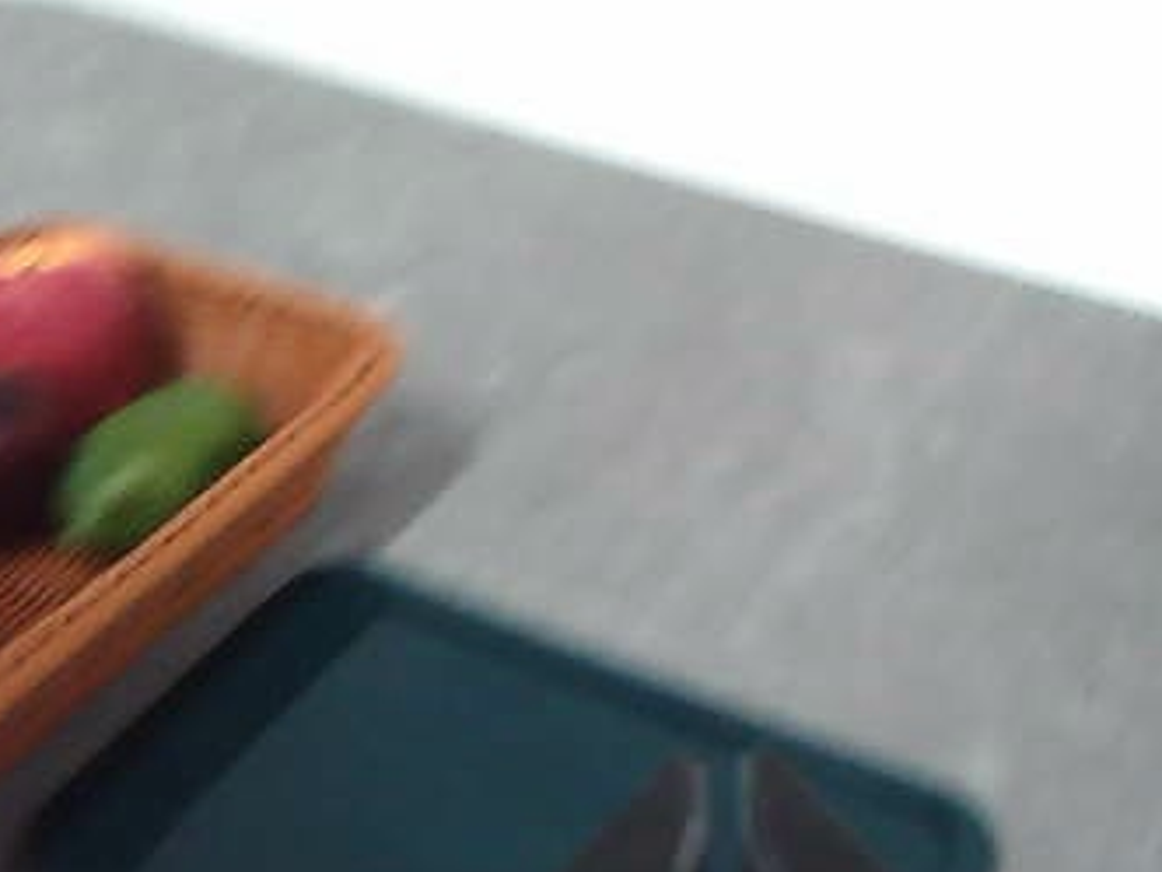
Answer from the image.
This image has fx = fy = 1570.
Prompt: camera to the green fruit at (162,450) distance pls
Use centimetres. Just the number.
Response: 54.5

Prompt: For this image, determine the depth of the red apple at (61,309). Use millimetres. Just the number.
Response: 585

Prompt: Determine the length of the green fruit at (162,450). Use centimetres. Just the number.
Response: 7.3

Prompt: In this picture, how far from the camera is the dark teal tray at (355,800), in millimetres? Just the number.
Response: 499

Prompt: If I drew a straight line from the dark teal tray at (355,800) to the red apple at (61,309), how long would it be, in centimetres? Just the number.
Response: 22.3

